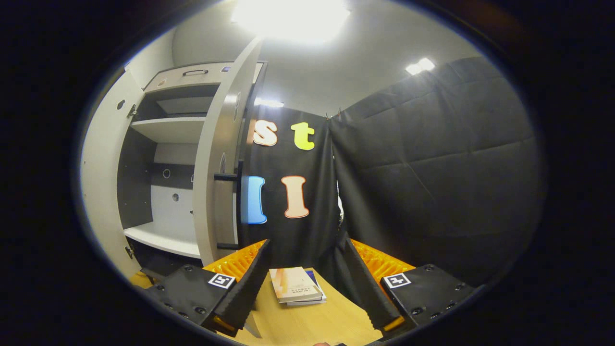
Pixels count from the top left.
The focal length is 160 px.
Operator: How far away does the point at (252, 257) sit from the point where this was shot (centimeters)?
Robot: About 10.7 cm from the camera.
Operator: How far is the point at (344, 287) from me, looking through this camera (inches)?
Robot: The point at (344, 287) sits about 29.9 in away.
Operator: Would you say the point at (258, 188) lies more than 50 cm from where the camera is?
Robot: yes
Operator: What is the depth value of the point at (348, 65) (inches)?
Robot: 45.8 in.
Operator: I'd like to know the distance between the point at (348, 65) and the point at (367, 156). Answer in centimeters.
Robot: The distance is about 126.0 cm.
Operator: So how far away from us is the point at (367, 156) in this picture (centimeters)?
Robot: The camera is 81.8 cm from the point at (367, 156).
